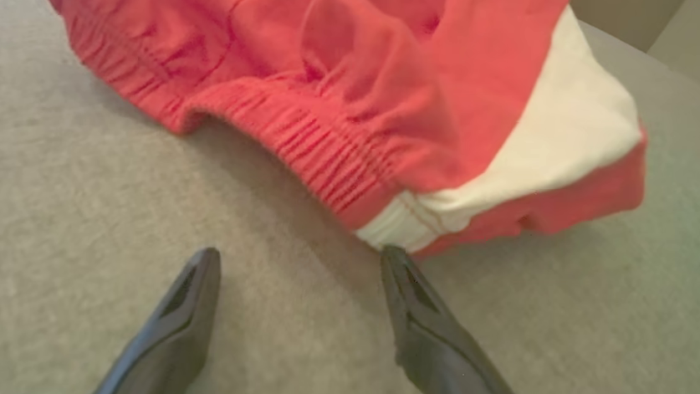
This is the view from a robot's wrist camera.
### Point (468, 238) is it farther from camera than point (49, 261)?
Yep

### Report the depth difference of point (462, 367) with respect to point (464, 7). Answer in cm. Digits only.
-8

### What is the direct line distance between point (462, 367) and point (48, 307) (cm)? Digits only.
9

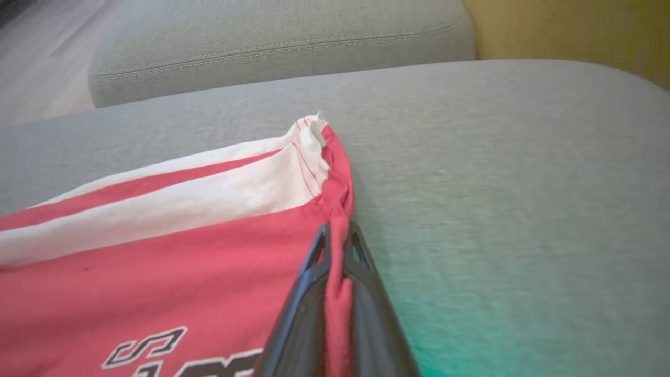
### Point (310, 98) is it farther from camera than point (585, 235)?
Yep

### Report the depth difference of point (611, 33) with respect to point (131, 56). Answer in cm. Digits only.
-7

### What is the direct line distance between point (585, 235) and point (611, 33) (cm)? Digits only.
31

